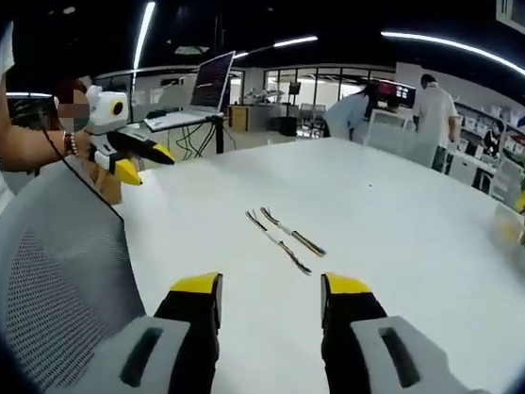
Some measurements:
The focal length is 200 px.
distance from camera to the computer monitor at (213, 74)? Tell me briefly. 70.1 cm.
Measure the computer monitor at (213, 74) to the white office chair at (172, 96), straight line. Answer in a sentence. That's roughly 575.1 cm.
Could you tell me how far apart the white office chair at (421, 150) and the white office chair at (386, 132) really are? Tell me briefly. Just about 25.2 cm.
